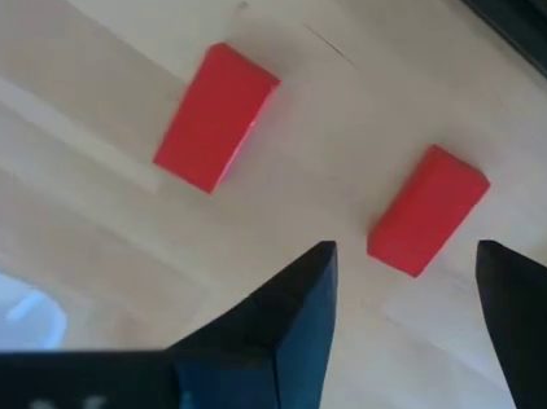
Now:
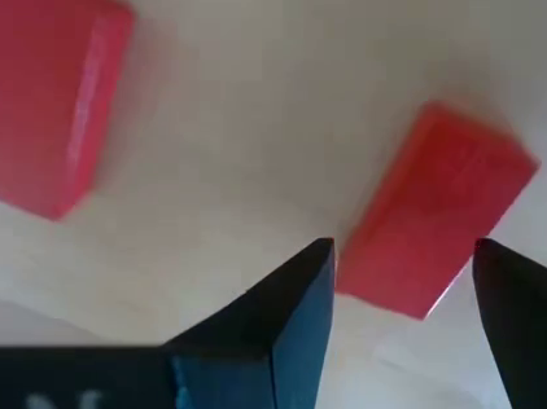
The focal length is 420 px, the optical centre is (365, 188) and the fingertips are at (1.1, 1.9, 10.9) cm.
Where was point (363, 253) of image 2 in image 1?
[384, 230]
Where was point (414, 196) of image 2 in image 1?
[419, 196]
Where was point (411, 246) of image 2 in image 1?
[415, 226]
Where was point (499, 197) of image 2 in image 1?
[466, 202]
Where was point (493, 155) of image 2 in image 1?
[465, 177]
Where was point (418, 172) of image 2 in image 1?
[422, 183]
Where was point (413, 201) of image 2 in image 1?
[418, 199]
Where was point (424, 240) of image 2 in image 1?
[423, 223]
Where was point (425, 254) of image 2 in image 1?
[424, 231]
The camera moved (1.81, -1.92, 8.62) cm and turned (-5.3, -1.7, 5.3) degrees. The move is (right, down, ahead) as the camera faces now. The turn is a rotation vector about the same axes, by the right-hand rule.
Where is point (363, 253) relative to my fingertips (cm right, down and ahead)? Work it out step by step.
Match in image 1: (384, 230)
Lens distortion: small
With the camera's turn undone = (384, 230) rotated by (5.3, 1.7, -5.3) degrees = (398, 189)
Disparity in y = 189 − 253 = -64 px
Pixels from centre = 189 − 188 = 1 px
Depth = (focal length × move down − pixels from centre × move ahead) / disparity = (420 × (-1.92) − 1 × 8.62) / (-64) = (-806.4 − 8.62) / (-64) = -815.02 / (-64) = 12.7 cm
Right of the camera = (x − centre x) × depth / focal length = (363 − 365) × 12.7 / 420 = -0.1 cm
Down from the camera = (y − centre y) × depth / focal length = (253 − 188) × 12.7 / 420 = 2.0 cm
From the fingertips = (right, down, depth) − fingertips = (-0.1, 2.0, 12.7) − (1.1, 1.9, 10.9) = (-1.2, 0.1, 1.8) cm
Would closing now pinch that exact spot? no
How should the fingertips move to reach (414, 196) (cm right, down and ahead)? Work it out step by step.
Match in image 1: (419, 196)
Lens distortion: small
With the camera's turn undone = (419, 196) rotated by (5.3, 1.7, -5.3) degrees = (431, 151)
Disparity in y = 151 − 196 = -45 px
Pixels from centre = 151 − 188 = -37 px
Depth = (focal length × move down − pixels from centre × move ahead) / disparity = (420 × (-1.92) − (-37) × 8.62) / (-45) = (-806.4 − (-318.94)) / (-45) = -487.46 / (-45) = 10.8 cm
Right of the camera = (x − centre x) × depth / focal length = (414 − 365) × 10.8 / 420 = 1.3 cm
Down from the camera = (y − centre y) × depth / focal length = (196 − 188) × 10.8 / 420 = 0.2 cm
From the fingertips = (right, down, depth) − fingertips = (1.3, 0.2, 10.8) − (1.1, 1.9, 10.9) = (0.2, -1.7, -0.1) cm
Would closing now pinch that exact spot? maybe
